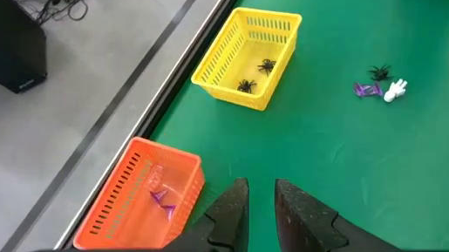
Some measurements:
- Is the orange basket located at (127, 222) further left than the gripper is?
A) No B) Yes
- B)
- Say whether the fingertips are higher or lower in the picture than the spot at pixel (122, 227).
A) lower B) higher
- B)
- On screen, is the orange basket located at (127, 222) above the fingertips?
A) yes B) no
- B)
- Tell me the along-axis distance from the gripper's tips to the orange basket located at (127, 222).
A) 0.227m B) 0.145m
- A)
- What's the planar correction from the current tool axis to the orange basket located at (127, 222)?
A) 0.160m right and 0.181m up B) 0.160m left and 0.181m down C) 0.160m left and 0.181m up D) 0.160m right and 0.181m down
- B)
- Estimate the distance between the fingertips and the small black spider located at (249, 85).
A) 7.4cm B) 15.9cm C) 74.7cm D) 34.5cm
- D)
